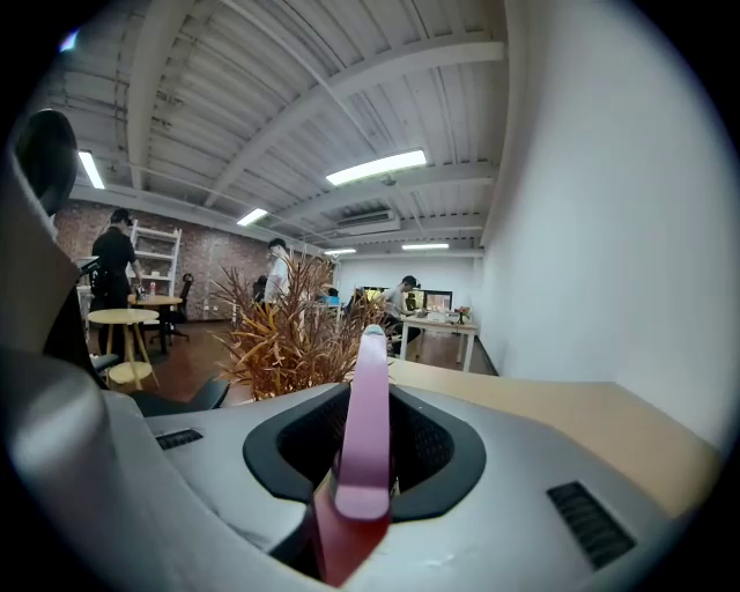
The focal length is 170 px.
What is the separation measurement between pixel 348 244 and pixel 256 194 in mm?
2673

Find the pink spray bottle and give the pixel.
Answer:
(365,405)

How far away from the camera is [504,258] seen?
2.185 meters

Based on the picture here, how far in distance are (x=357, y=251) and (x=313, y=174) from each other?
264.0cm

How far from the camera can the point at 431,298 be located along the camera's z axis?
5.006 meters

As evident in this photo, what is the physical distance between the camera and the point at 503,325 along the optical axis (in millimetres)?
2052

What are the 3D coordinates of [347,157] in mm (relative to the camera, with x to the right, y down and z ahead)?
(-345, -2048, 2223)

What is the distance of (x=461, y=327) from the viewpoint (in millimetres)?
1631

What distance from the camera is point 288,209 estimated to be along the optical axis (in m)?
3.595

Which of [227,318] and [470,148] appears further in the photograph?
[227,318]

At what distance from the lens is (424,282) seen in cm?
480.0

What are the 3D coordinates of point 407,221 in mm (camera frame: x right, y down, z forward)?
(881, -1724, 3918)

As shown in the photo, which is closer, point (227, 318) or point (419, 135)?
point (419, 135)

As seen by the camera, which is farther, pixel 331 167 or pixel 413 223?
pixel 413 223

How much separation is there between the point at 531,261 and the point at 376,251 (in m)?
3.844

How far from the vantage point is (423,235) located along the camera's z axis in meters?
4.369

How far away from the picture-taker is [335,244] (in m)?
4.930

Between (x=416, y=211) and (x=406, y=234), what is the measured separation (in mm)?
810
